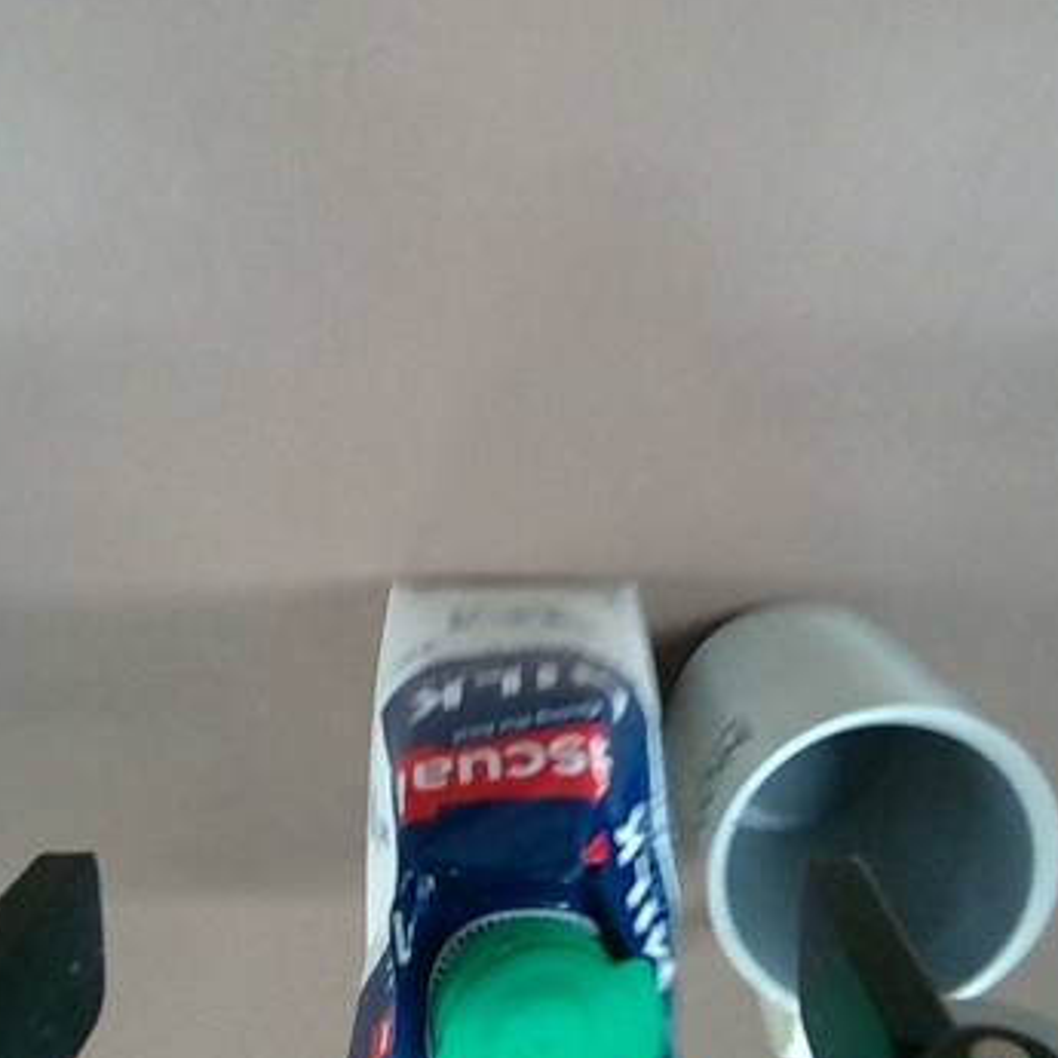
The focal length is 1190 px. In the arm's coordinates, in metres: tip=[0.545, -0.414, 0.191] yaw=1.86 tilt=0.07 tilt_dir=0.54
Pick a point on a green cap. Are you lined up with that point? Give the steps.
Green cap: at (547, 1025)
Spot straight below the gripper: (458, 835)
Gap right in the picture ≈ 0.013 m
Gap up in the picture ≈ -0.019 m
Picture right, in the arm's axes = (cos(yaw), sin(yaw)) = (cos(1.86), sin(1.86)) = (-0.285, 0.958)
Picture up, in the arm's axes = (-sin(yaw), cos(yaw)) = (-0.958, -0.285)
Move = gap right × picture right + gap up × picture up = 0.013 × (-0.285, 0.958) + (-0.019) × (-0.958, -0.285) = (0.014, 0.018) m
New position = tip + move = (0.545, -0.414) + (0.014, 0.018) = (0.559, -0.396) m
Distance to move = √(0.014² + 0.018²) = 0.023 m
Lined up (within 0.02 m)? 0.023 ≥ 0.02, so no
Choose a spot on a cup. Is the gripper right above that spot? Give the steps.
Cup: at (878, 759)
Spot straight below the gripper: (458, 835)
Gap right in the picture ≈ 0.118 m
Gap up in the picture ≈ -0.053 m, after correcting for the viewing angle (in raw pixels, the point is above the landing spot)
Picture right, in the arm's axes = (cos(yaw), sin(yaw)) = (cos(1.86), sin(1.86)) = (-0.285, 0.958)
Picture up, in the arm's axes = (-sin(yaw), cos(yaw)) = (-0.958, -0.285)
Move = gap right × picture right + gap up × picture up = 0.118 × (-0.285, 0.958) + (-0.053) × (-0.958, -0.285) = (0.017, 0.128) m
New position = tip + move = (0.545, -0.414) + (0.017, 0.128) = (0.562, -0.286) m
Distance to move = √(0.017² + 0.128²) = 0.129 m
Lined up (within 0.02 m)? 0.129 ≥ 0.02, so no
